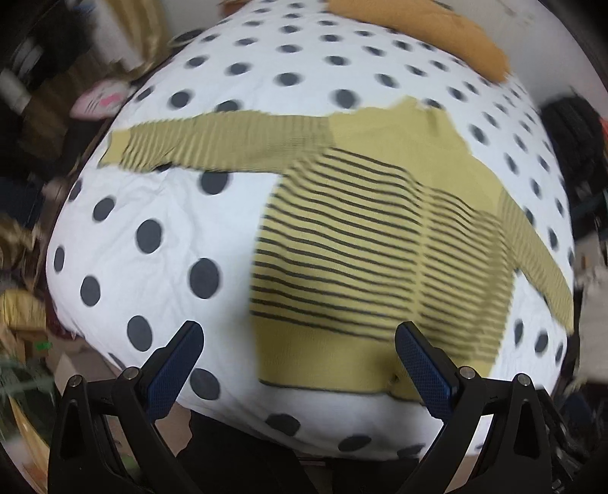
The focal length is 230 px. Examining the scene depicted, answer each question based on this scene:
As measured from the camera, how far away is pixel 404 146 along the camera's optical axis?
51.0 centimetres

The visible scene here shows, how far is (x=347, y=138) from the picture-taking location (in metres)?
0.501

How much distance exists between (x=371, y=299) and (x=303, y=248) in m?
0.161

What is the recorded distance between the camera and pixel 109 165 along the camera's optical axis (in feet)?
1.600

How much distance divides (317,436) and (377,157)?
63.8 centimetres

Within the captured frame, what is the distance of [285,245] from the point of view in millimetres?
448

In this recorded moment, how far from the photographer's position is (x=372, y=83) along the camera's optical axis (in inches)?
22.52

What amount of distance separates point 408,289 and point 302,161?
13.79 inches

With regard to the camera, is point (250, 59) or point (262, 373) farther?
point (250, 59)

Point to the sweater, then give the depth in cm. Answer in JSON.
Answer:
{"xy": [361, 247], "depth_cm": 44.6}

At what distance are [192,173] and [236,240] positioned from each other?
0.683 ft

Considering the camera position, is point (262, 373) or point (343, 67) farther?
point (343, 67)

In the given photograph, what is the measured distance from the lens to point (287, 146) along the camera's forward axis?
493 mm

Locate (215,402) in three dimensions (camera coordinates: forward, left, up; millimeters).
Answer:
(399, 173, -299)

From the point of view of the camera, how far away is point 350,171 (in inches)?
18.95

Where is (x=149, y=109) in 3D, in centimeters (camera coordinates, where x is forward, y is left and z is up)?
(52.6, 47.2, 46.7)

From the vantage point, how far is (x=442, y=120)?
0.530m
